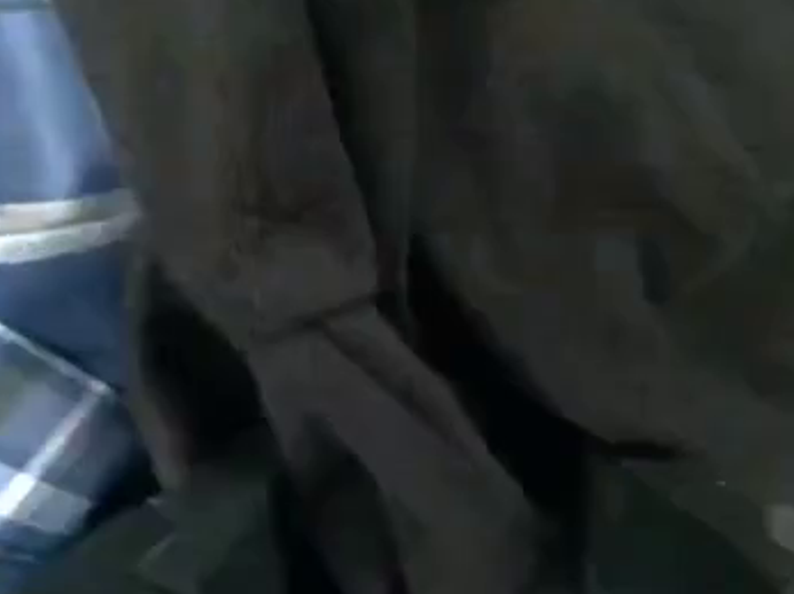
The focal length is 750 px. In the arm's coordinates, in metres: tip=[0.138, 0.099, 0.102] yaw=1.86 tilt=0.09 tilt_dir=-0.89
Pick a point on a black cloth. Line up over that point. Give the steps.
Black cloth: at (400, 432)
Going straight down, the gripper lands at: (445, 443)
Offset right in the image: about -0.006 m
Offset up in the image: about 0.012 m
Image right, in the arm's axes = (cos(yaw), sin(yaw)) = (cos(1.86), sin(1.86)) = (-0.285, 0.958)
Image up, in the arm's axes = (-sin(yaw), cos(yaw)) = (-0.958, -0.285)
Move = offset right * image right + offset up * image up = -0.006 * (-0.285, 0.958) + 0.012 * (-0.958, -0.285) = (-0.010, -0.009) m
New position = tip + move = (0.138, 0.099) + (-0.010, -0.009) = (0.128, 0.090) m
Distance to move = sqrt((-0.010)^2 + (-0.009)^2) = 0.013 m
Lined up to begin with (within 0.02 m)? 0.013 < 0.02, so yes
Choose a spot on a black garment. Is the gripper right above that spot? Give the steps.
Black garment: at (563, 177)
Going straight down, the gripper lands at: (445, 443)
Offset right in the image: about 0.014 m
Offset up in the image: about 0.039 m
Image right, in the arm's axes = (cos(yaw), sin(yaw)) = (cos(1.86), sin(1.86)) = (-0.285, 0.958)
Image up, in the arm's axes = (-sin(yaw), cos(yaw)) = (-0.958, -0.285)
Move = offset right * image right + offset up * image up = 0.014 * (-0.285, 0.958) + 0.039 * (-0.958, -0.285) = (-0.041, 0.002) m
New position = tip + move = (0.138, 0.099) + (-0.041, 0.002) = (0.097, 0.101) m
Distance to move = sqrt((-0.041)^2 + 0.002^2) = 0.041 m
Lined up (within 0.02 m)? 0.041 >= 0.02, so no
